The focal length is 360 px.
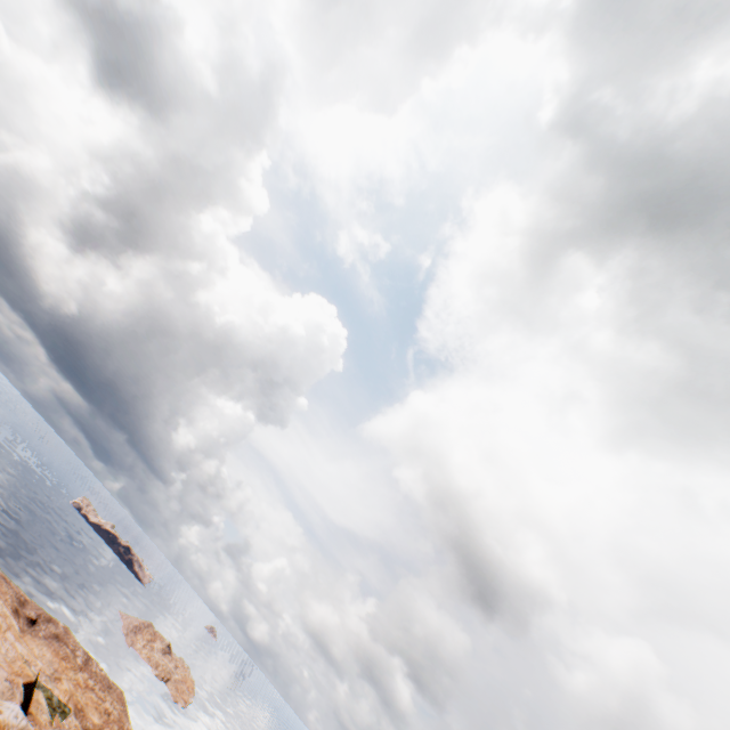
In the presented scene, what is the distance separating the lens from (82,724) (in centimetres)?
3416

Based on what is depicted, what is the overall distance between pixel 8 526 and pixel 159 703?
4821 centimetres

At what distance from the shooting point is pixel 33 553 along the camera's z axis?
76.1m

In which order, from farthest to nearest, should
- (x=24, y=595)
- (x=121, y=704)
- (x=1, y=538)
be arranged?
1. (x=1, y=538)
2. (x=121, y=704)
3. (x=24, y=595)

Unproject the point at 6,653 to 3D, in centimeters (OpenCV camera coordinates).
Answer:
(-2503, 2010, 2547)

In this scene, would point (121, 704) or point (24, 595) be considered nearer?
point (24, 595)

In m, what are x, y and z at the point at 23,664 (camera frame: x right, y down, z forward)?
(-24.63, 21.58, 26.31)

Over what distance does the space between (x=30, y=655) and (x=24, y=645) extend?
1271 mm

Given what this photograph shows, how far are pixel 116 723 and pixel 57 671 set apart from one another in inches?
405

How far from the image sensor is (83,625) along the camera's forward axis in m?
71.7

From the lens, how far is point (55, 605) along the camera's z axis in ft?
221

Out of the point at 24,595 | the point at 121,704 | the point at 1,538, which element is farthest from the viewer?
the point at 1,538

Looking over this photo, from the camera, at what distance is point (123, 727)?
39.9 meters

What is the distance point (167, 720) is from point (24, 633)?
203ft

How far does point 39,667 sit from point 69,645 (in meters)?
14.8

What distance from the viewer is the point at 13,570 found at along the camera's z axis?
2478 inches

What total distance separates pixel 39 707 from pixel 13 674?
669cm

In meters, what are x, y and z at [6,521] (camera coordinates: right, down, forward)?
(-74.45, 32.55, 75.75)

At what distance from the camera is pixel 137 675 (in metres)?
76.9

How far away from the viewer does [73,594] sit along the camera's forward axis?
3098 inches

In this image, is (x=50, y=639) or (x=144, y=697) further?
(x=144, y=697)

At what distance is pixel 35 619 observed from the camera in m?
36.7
